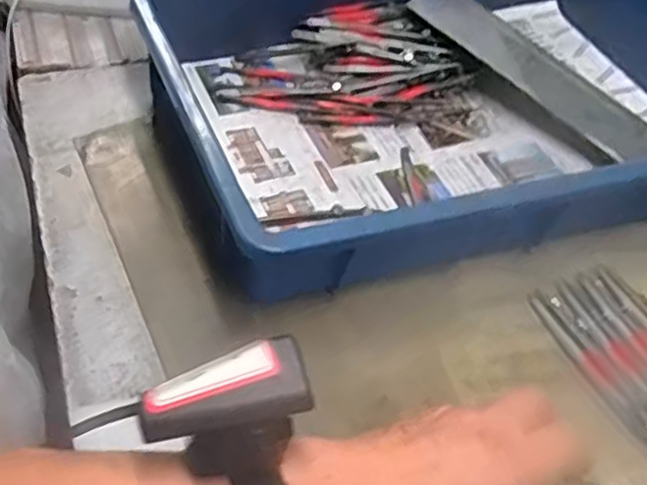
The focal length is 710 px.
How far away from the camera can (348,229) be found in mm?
419

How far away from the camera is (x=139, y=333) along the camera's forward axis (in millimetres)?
430

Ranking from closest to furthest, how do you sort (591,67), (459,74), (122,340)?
(122,340)
(459,74)
(591,67)

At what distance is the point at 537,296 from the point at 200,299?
0.726ft

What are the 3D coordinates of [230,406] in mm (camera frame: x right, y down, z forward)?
(-37, 65, 278)

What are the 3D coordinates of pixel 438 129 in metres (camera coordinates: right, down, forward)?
(0.085, -0.090, 0.607)

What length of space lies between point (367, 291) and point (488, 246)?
0.084 meters

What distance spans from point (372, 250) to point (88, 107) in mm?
270

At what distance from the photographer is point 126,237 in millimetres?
479

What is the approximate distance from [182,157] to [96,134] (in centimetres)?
6.9

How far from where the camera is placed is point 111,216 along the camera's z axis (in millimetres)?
488

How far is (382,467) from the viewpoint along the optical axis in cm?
30.8

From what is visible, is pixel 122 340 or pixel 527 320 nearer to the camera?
pixel 122 340

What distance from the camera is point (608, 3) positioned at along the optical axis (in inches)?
28.40

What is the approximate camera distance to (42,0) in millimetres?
620

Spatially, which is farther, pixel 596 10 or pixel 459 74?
pixel 596 10

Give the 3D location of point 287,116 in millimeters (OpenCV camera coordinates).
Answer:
(-32, -100, 580)

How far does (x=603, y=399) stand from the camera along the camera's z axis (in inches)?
18.29

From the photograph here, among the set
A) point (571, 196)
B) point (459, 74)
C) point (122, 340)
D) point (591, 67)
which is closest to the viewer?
point (122, 340)

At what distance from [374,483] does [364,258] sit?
0.170 meters

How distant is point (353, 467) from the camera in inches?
11.96

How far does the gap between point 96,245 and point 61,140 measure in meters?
0.113

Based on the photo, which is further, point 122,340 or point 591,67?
point 591,67
